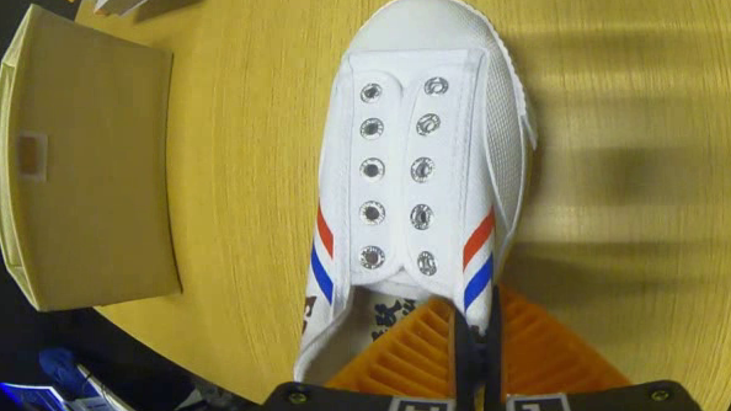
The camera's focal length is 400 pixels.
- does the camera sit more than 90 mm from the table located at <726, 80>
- yes
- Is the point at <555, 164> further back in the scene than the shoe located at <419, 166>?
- yes
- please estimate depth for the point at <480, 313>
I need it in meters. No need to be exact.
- It's about 0.12 m away.
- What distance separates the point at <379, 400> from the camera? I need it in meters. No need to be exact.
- 0.08 m, roughly.
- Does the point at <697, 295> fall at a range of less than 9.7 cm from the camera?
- no
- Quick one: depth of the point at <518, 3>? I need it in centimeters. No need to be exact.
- The camera is 20 cm from the point at <518, 3>.
